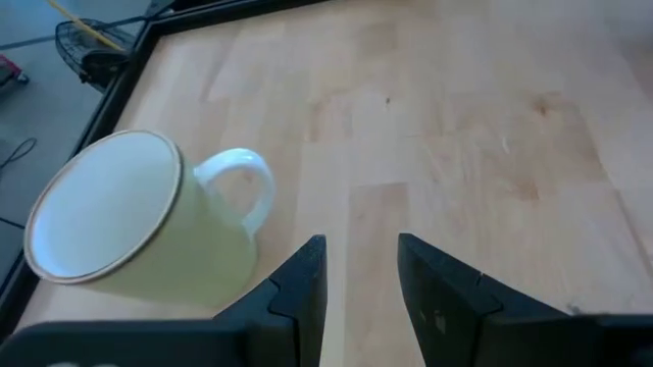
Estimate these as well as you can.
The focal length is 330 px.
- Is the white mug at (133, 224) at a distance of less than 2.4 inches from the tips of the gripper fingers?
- no
